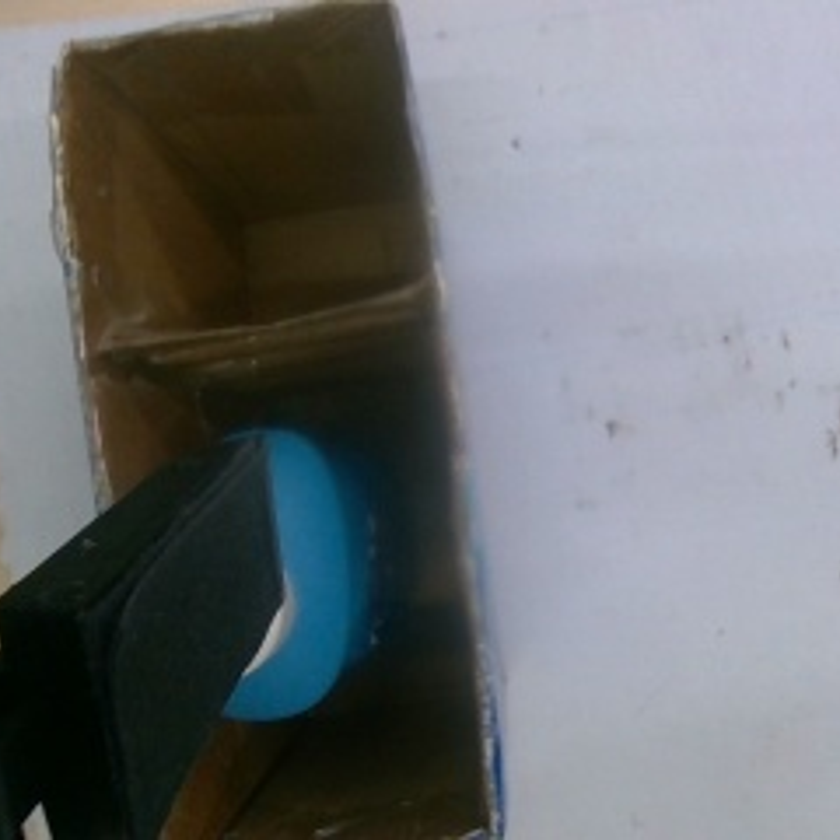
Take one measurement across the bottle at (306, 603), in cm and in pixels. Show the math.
Physical span ≈ 7.4 cm
Edges: (291, 716), (327, 456)
Apparent span = √((327 − 291)² + (716 − 456)²) = 262 px
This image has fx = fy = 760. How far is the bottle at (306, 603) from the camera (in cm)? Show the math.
Distance from the camera = focal length × physical span ÷ apparent span = 760 × 7.4 ÷ 262 = 21.5 cm
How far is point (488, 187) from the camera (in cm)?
39.3
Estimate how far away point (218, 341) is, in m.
0.232
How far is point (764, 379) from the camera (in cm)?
39.5
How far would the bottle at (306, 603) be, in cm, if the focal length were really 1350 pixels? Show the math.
Distance from the camera = focal length × physical span ÷ apparent span = 1350 × 7.4 ÷ 262 = 38.1 cm
